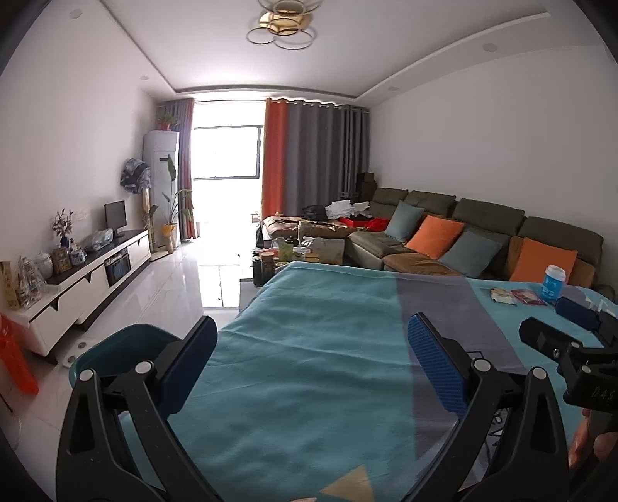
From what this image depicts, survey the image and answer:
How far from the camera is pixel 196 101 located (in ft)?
10.034

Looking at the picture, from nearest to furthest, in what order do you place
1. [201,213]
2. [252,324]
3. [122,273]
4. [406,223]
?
[252,324], [122,273], [406,223], [201,213]

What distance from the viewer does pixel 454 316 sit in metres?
0.316

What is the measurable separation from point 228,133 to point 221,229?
1.668 metres

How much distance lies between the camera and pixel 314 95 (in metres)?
3.219

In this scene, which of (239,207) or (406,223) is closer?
(406,223)

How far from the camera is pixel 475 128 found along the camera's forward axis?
1644 mm

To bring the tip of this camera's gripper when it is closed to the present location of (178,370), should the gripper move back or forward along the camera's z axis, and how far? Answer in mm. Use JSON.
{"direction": "back", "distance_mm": 64}

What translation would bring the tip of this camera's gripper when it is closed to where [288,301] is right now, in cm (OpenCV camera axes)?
(-3.4, 4.8, 22.7)

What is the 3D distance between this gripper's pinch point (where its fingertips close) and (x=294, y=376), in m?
0.125

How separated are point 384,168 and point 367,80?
1.385 meters

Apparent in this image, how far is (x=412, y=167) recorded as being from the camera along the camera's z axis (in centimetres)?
272.1

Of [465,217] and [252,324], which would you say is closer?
[252,324]

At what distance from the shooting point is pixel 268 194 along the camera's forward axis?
3720 millimetres

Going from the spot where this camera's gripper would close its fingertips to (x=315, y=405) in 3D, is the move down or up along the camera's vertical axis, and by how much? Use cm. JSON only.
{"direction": "down", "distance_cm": 10.5}

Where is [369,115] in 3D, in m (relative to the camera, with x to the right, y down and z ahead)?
(1.035, -2.344, 3.643)

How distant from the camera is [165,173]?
109.90 inches

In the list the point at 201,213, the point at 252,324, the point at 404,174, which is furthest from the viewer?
the point at 201,213

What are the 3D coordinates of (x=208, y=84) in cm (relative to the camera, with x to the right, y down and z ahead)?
(-149.3, -239.5, 261.6)

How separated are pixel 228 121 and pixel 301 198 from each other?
1831 mm

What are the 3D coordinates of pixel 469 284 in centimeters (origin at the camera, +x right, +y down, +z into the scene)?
(34.0, 7.8, 42.0)

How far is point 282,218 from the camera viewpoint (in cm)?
325.1

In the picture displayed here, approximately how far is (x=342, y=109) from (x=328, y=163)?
101.8 cm

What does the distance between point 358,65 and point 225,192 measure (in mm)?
2872

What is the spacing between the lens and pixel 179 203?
3.230 meters

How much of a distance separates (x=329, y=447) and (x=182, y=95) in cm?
416.4

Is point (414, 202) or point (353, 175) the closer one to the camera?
point (414, 202)
